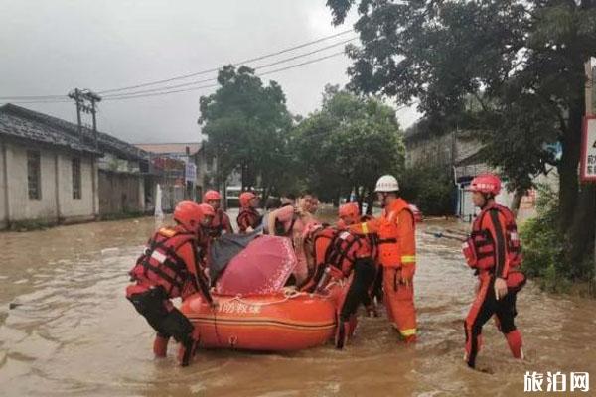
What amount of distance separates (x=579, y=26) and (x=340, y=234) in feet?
13.9

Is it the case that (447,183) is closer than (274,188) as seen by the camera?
Yes

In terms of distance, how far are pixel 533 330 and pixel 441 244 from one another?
10917mm

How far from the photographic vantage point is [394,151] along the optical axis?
3203cm

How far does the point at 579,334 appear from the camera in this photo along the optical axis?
6.49m

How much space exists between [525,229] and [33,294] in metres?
9.71

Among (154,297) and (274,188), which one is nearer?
(154,297)

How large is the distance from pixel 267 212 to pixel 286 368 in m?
3.12

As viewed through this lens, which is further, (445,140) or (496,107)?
(445,140)

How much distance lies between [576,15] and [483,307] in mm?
4447

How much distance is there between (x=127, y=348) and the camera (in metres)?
6.05

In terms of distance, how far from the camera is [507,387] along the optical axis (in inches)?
185

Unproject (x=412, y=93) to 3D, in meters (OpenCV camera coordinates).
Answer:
(2.16, -1.97, 11.02)

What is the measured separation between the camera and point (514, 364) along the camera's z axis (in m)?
5.27

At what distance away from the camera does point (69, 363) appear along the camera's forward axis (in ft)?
18.2

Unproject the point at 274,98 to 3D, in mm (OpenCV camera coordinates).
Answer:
(-1547, -6615, 38781)

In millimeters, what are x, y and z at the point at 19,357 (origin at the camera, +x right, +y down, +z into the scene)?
(-2750, 1574, 5777)

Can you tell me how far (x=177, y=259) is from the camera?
5.01 metres

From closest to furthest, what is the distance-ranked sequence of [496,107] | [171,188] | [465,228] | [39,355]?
[39,355]
[496,107]
[465,228]
[171,188]

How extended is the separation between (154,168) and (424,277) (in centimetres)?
2764

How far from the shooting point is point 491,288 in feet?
16.0

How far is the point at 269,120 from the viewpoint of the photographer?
37.9 meters

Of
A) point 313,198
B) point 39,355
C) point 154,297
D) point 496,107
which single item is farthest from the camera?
point 496,107
